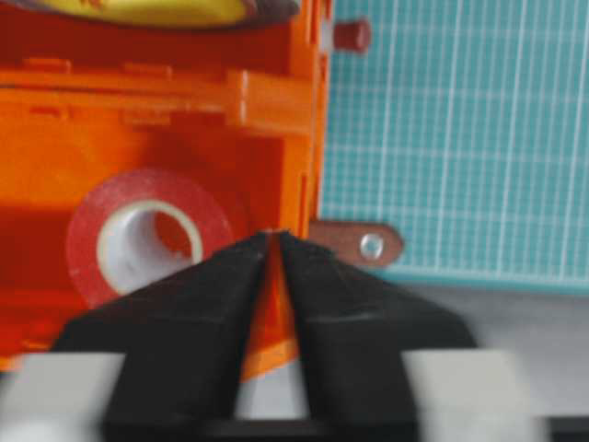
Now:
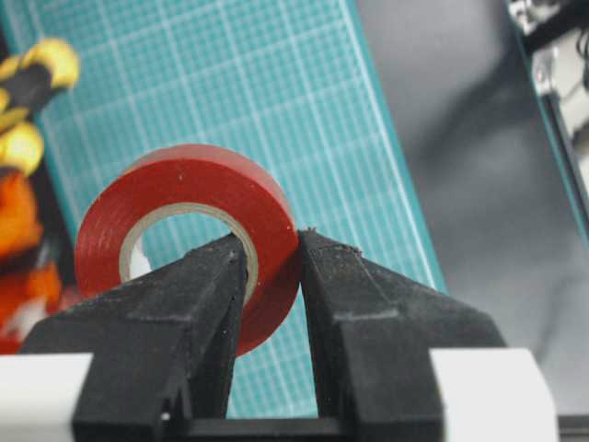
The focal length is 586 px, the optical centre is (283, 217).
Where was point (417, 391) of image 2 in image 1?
on the gripper
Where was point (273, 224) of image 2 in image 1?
moved
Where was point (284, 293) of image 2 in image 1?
moved
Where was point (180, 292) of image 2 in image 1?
on the gripper
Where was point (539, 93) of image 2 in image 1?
out of view
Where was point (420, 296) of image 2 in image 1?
on the gripper
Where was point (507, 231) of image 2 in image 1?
out of view
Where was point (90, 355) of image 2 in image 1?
on the gripper
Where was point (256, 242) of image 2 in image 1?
moved
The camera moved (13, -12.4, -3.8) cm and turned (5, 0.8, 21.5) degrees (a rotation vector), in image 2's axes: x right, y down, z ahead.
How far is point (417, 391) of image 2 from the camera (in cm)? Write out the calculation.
Same point in image 1: it moves with the camera, so can't triangulate
Estimated depth: about 7.1 cm
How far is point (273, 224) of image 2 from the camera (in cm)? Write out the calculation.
Same point in image 1: it moved, so can't triangulate
Estimated depth: about 14.6 cm
